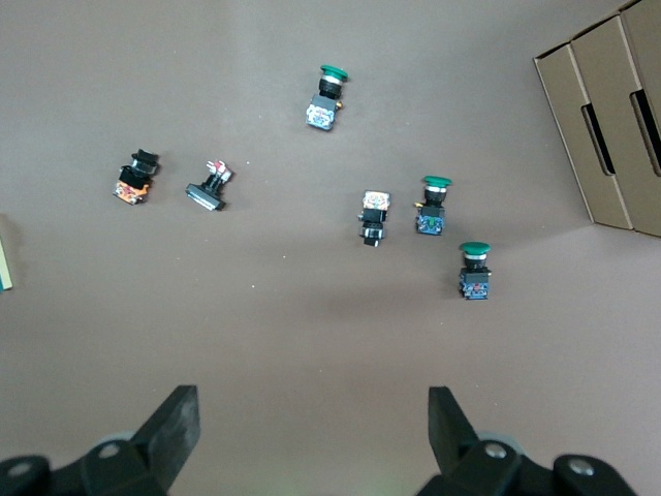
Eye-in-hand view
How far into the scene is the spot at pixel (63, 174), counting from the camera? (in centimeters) Somewhere near 59.1 centimeters.
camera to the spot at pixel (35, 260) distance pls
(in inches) Roughly 24.5 inches from the viewpoint.
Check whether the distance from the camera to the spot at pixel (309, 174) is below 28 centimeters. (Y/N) N
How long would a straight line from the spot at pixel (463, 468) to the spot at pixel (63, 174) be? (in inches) That's roughly 26.7 inches.
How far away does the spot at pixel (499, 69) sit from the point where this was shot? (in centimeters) Estimated at 52.9 centimeters.
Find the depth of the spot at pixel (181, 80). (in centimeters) 55.4 centimeters from the camera.
